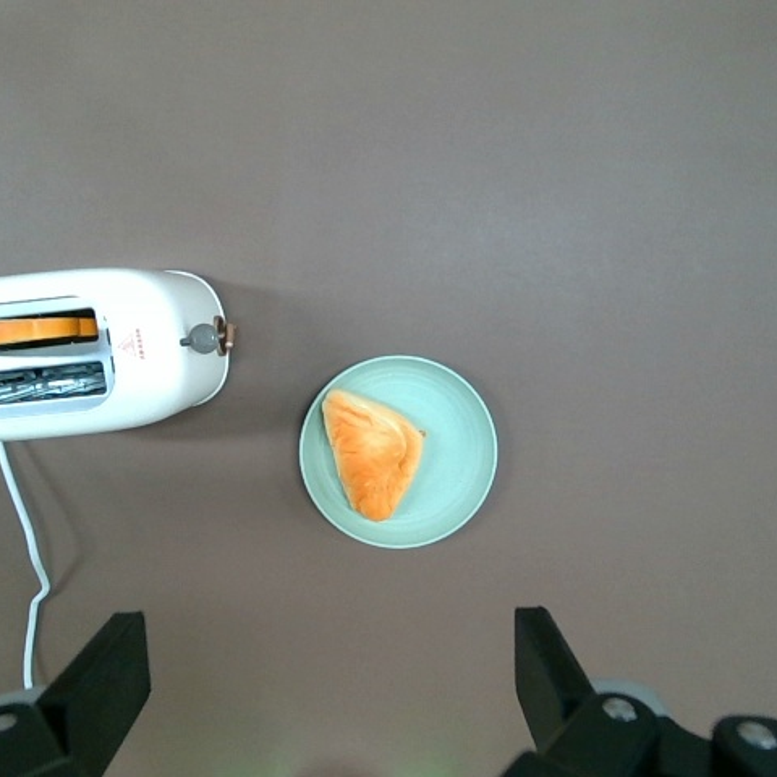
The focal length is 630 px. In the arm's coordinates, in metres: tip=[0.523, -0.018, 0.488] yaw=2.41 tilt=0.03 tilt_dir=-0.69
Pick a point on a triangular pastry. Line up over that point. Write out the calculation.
Triangular pastry: at (373, 455)
Going straight down, the gripper lands at: (381, 380)
Gap right in the image ≈ -0.009 m
Gap up in the image ≈ -0.068 m
Image right, in the arm's axes = (cos(yaw), sin(yaw)) = (cos(2.41), sin(2.41)) = (-0.744, 0.668)
Image up, in the arm's axes = (-sin(yaw), cos(yaw)) = (-0.668, -0.744)
Move = gap right * image right + gap up * image up = -0.009 * (-0.744, 0.668) + (-0.068) * (-0.668, -0.744) = (0.052, 0.045) m
New position = tip + move = (0.523, -0.018) + (0.052, 0.045) = (0.575, 0.027) m
Distance to move = sqrt(0.052^2 + 0.045^2) = 0.069 m
Already lined up (within 0.02 m)? 0.069 >= 0.02, so no
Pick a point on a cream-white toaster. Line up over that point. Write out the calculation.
Cream-white toaster: at (151, 366)
Going straight down, the gripper lands at: (381, 380)
Gap right in the image ≈ -0.175 m
Gap up in the image ≈ 0.032 m
Image right, in the arm's axes = (cos(yaw), sin(yaw)) = (cos(2.41), sin(2.41)) = (-0.744, 0.668)
Image up, in the arm's axes = (-sin(yaw), cos(yaw)) = (-0.668, -0.744)
Move = gap right * image right + gap up * image up = -0.175 * (-0.744, 0.668) + 0.032 * (-0.668, -0.744) = (0.109, -0.141) m
New position = tip + move = (0.523, -0.018) + (0.109, -0.141) = (0.632, -0.159) m
Distance to move = sqrt(0.109^2 + (-0.141)^2) = 0.178 m
Already lined up (within 0.02 m)? 0.178 >= 0.02, so no
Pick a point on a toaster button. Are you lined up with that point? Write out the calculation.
Toaster button: at (201, 339)
Going straight down, the gripper lands at: (381, 380)
Gap right in the image ≈ -0.140 m
Gap up in the image ≈ 0.051 m
Image right, in the arm's axes = (cos(yaw), sin(yaw)) = (cos(2.41), sin(2.41)) = (-0.744, 0.668)
Image up, in the arm's axes = (-sin(yaw), cos(yaw)) = (-0.668, -0.744)
Move = gap right * image right + gap up * image up = -0.140 * (-0.744, 0.668) + 0.051 * (-0.668, -0.744) = (0.070, -0.131) m
New position = tip + move = (0.523, -0.018) + (0.070, -0.131) = (0.593, -0.149) m
Distance to move = sqrt(0.070^2 + (-0.131)^2) = 0.149 m
Lined up (within 0.02 m)? 0.149 >= 0.02, so no
